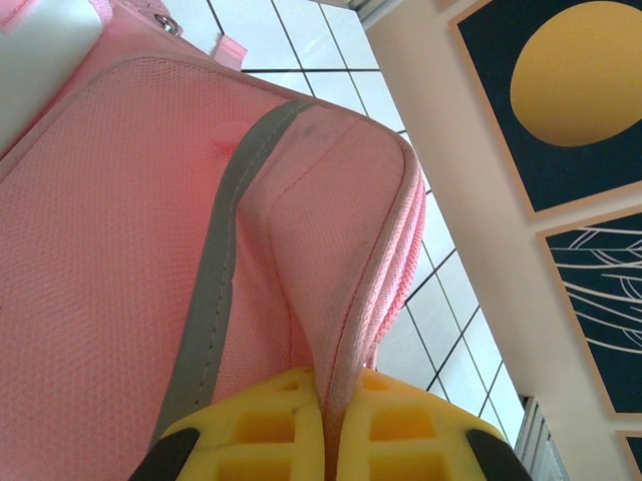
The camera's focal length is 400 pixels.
Tell which is farther away: the backpack at (130, 220) or point (524, 459).
point (524, 459)

How far off is point (289, 402) from whoever took this picture? Report lengths in mm.
73

what is distance of point (376, 388) to the camera
Report lengths in mm.
78

